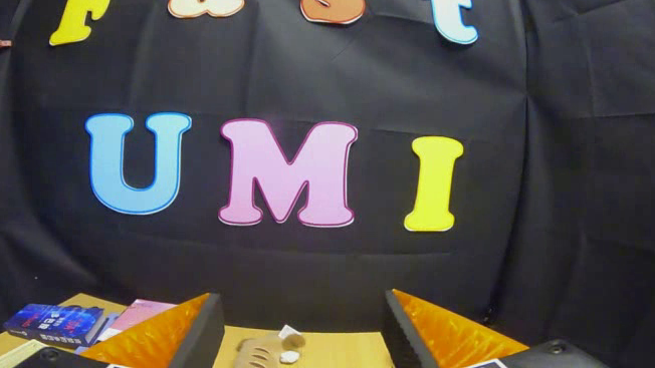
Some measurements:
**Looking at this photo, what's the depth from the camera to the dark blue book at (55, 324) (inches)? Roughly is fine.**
Around 20 inches

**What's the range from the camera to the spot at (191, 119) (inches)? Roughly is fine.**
Around 32 inches

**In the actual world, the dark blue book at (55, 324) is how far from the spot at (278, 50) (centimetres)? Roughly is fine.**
Around 103 centimetres

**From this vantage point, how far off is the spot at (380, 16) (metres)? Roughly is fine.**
Around 0.87 metres

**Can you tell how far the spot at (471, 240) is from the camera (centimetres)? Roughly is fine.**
Around 93 centimetres

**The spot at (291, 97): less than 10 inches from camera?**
No

